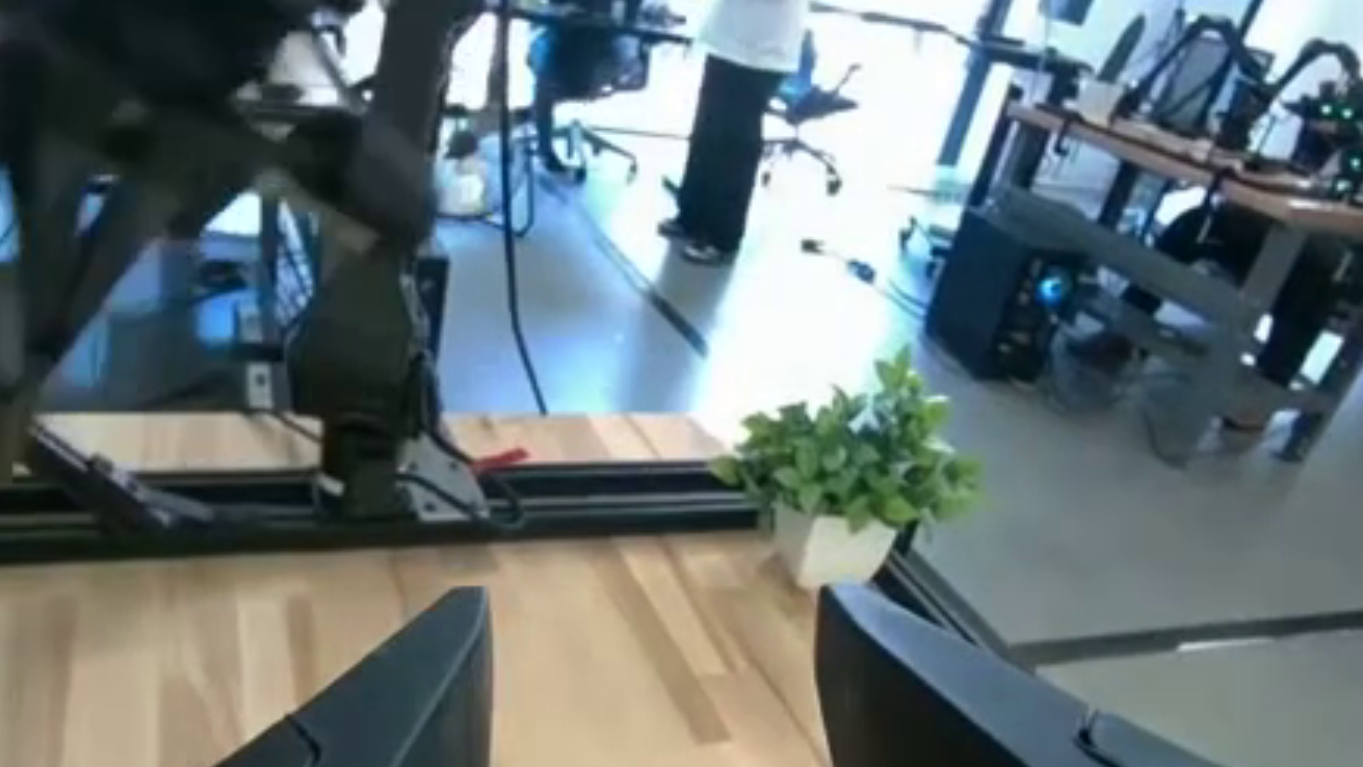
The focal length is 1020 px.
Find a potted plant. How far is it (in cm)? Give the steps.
Pixel: (846, 469)
Edge pixels: (773, 524), (944, 399)
Size in the image = sqrt((944 - 773)^2 + (524 - 399)^2) = 212 px
Actual size ≈ 14.6 cm
Depth = focal length * actual size / size in the image = 1020 * 14.6 / 212 = 70.2 cm
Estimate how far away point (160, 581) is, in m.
0.615
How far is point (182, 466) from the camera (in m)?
0.707
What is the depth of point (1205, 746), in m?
2.033
